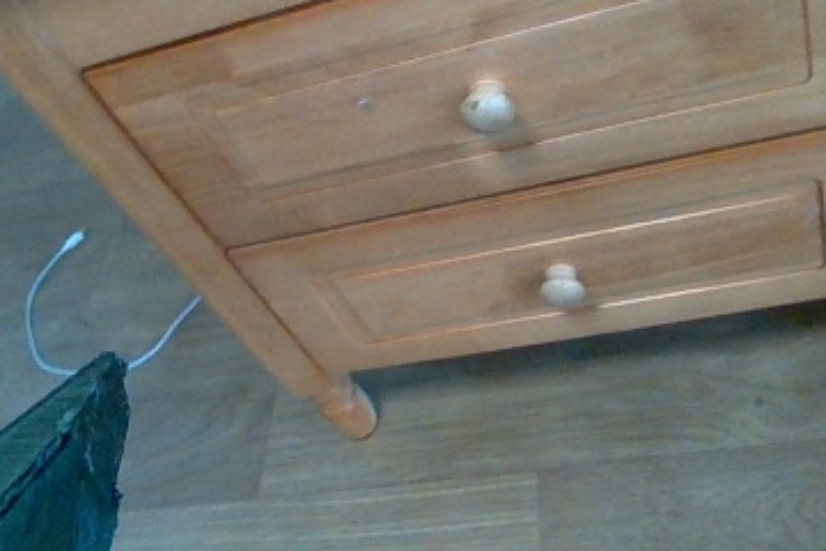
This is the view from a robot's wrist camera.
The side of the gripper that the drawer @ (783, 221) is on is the right.
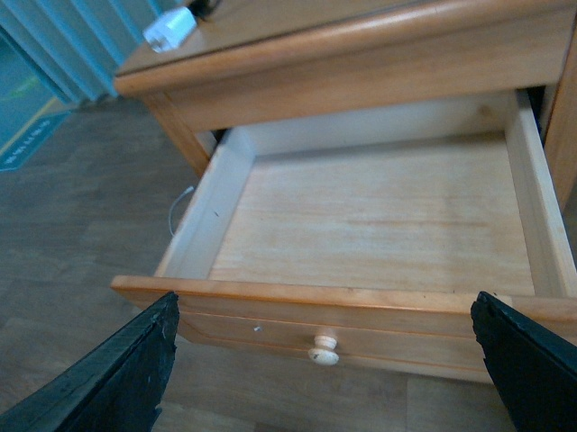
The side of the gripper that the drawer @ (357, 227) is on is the right.
